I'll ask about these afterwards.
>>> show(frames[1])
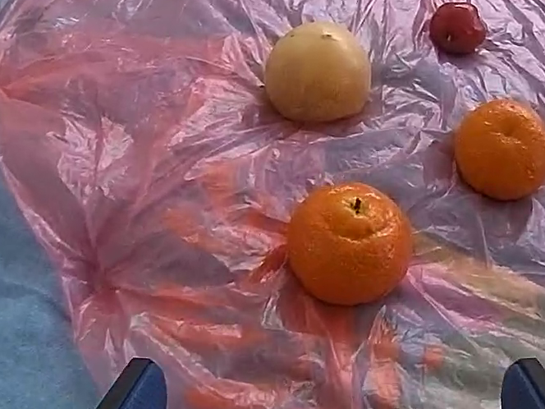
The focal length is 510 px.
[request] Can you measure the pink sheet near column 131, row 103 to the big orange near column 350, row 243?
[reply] About 12.7 cm.
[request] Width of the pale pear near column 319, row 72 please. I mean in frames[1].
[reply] About 5.0 cm.
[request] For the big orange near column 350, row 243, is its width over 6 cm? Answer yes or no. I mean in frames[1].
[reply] No.
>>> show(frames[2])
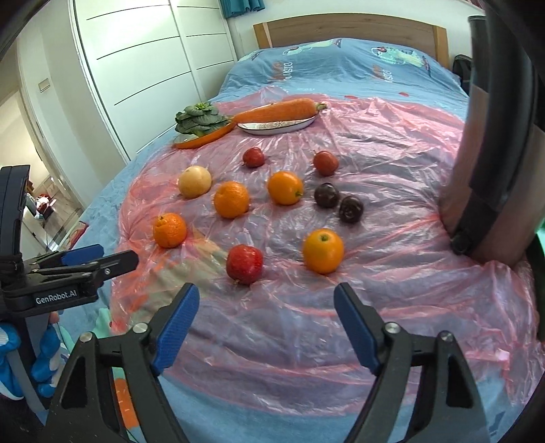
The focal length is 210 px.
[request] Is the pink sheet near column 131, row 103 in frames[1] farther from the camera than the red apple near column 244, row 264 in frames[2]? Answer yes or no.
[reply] Yes.
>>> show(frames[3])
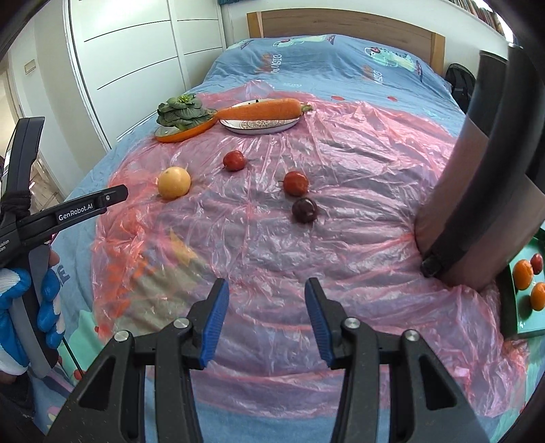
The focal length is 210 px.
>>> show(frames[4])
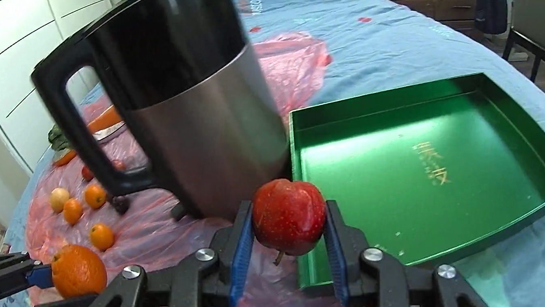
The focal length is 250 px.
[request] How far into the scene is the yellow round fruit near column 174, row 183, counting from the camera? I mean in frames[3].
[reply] About 27.9 cm.
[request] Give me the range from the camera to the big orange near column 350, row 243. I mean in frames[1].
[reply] About 16.7 cm.
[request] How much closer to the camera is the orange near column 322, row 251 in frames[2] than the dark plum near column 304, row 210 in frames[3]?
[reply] 6.5 cm.
